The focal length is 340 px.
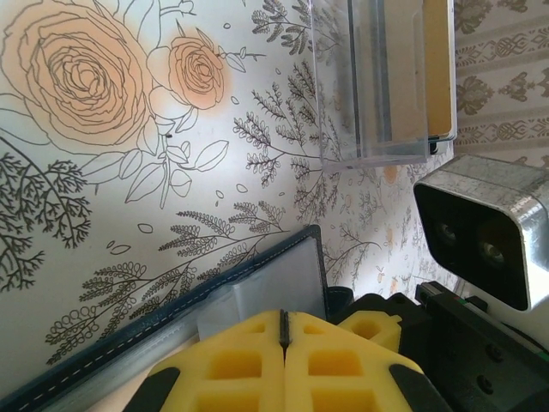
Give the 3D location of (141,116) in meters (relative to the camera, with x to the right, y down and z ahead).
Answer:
(-0.043, -0.029, 0.106)

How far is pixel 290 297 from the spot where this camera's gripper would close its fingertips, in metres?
0.067

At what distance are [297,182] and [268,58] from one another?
2.46 inches

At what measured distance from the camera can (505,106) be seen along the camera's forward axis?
575mm

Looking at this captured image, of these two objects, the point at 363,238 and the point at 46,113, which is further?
the point at 363,238

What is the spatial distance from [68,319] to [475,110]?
0.693 meters

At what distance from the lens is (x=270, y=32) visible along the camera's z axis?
160 mm

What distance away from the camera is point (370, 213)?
0.862 ft

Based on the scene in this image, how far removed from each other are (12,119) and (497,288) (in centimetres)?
15.4

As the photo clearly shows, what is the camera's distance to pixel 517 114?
1.863 feet

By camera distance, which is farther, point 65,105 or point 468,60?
point 468,60

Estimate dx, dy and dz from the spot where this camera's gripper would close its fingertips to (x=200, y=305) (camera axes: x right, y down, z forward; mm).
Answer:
(-29, 1, 24)

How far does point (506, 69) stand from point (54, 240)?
699 mm

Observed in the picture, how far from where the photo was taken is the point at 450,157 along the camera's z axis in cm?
55.9

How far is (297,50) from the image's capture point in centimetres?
17.9

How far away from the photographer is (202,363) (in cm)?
6.5

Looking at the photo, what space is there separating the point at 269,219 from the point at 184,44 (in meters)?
0.082

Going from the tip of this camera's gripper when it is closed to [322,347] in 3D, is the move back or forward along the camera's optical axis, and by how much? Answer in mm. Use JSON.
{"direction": "back", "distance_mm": 24}

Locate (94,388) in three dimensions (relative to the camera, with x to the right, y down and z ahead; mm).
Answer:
(-50, 50, 91)

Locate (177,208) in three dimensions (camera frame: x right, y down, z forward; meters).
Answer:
(-0.035, 0.001, 0.117)

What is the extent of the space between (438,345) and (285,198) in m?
0.096

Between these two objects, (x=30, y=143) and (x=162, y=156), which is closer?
(x=30, y=143)

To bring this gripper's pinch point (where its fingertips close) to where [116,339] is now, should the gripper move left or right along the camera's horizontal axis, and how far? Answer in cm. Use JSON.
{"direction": "left", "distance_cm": 4.9}

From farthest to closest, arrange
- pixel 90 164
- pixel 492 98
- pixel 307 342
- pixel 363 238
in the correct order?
pixel 492 98 > pixel 363 238 > pixel 90 164 > pixel 307 342

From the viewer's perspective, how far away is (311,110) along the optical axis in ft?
0.627

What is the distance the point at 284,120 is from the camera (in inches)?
6.65

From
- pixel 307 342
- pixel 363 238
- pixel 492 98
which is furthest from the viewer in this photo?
pixel 492 98
